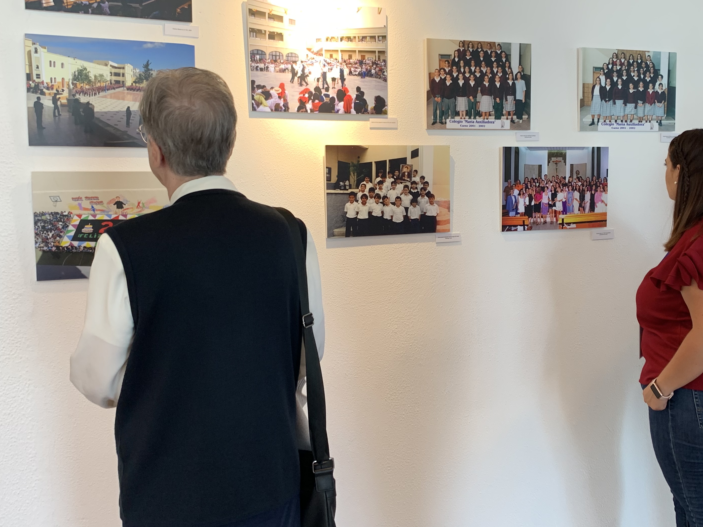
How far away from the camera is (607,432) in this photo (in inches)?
118

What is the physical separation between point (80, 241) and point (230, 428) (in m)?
1.08

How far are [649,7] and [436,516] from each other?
230cm

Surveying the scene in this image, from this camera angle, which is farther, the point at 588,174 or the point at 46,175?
the point at 588,174

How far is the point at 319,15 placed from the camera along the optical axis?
8.08 ft

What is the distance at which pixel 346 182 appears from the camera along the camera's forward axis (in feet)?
8.28

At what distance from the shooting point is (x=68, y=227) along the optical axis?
223 centimetres

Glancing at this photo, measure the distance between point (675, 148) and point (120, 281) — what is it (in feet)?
5.72

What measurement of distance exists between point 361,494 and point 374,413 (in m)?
0.30

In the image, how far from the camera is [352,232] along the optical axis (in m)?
2.56

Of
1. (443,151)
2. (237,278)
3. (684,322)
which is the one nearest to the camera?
(237,278)

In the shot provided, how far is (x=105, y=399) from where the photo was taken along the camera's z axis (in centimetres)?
151

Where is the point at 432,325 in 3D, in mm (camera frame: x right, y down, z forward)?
(311, 236, 2705)

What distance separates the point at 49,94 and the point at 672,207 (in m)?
2.55

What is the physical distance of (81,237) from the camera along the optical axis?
7.34ft

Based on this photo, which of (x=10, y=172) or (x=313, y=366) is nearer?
(x=313, y=366)

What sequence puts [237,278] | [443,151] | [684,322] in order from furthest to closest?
1. [443,151]
2. [684,322]
3. [237,278]

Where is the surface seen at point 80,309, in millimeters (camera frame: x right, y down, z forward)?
(-830, 139, 2263)

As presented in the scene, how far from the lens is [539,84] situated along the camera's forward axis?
2790 millimetres

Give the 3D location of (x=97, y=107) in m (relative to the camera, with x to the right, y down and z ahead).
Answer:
(-0.78, -0.48, 2.23)

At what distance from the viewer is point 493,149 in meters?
2.73

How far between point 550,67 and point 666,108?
61 cm
